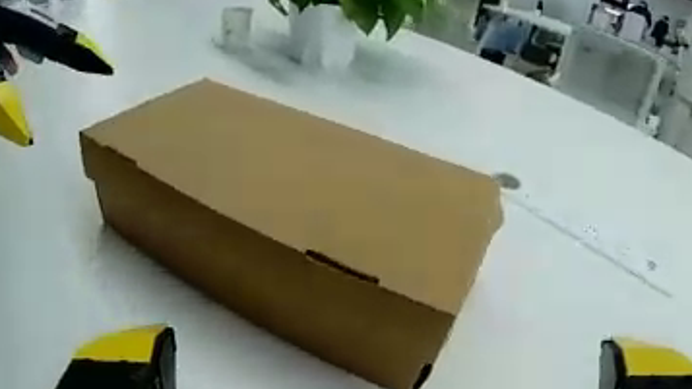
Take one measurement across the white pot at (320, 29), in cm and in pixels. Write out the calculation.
Real size ~ 12.8 cm
Opposite edges: (291, 36), (357, 36)
Size in pixels = 357 - 291 = 66 px
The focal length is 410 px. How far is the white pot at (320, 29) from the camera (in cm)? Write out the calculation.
Depth = focal length * real size / size in pixels = 410 * 12.8 / 66 = 79.5 cm
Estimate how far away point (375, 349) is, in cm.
21.1
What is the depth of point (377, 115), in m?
0.616
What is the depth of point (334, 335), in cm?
22.0
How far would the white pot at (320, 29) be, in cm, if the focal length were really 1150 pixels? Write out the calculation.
Depth = focal length * real size / size in pixels = 1150 * 12.8 / 66 = 223.0 cm
